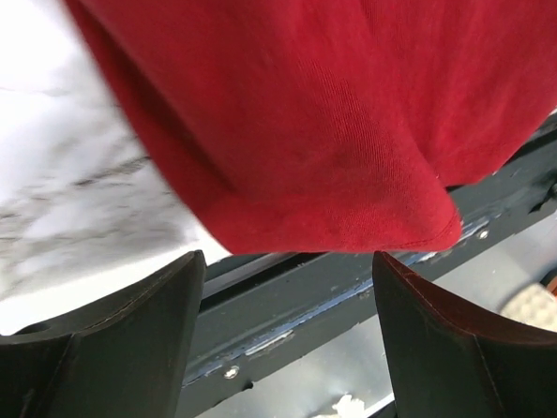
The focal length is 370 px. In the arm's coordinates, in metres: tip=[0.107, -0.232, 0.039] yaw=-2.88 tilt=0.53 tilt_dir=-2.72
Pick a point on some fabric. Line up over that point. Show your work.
Fabric: pixel (282, 72)
Going straight down, the gripper lands at: (262, 224)
Error right in the picture ~ 0.005 m
Error up in the picture ~ 0.074 m
Picture right, in the arm's axes = (cos(yaw), sin(yaw)) = (cos(-2.88), sin(-2.88)) = (-0.966, -0.259)
Picture up, in the arm's axes = (-sin(yaw), cos(yaw)) = (0.259, -0.966)
Move = error right * picture right + error up * picture up = 0.005 * (-0.966, -0.259) + 0.074 * (0.259, -0.966) = (0.014, -0.073) m
Goal = tip + move = (0.107, -0.232) + (0.014, -0.073) = (0.121, -0.305) m
Length of the move = sqrt(0.014**2 + (-0.073)**2) = 0.074 m
Already lined up (within 0.02 m)? 0.074 >= 0.02, so no
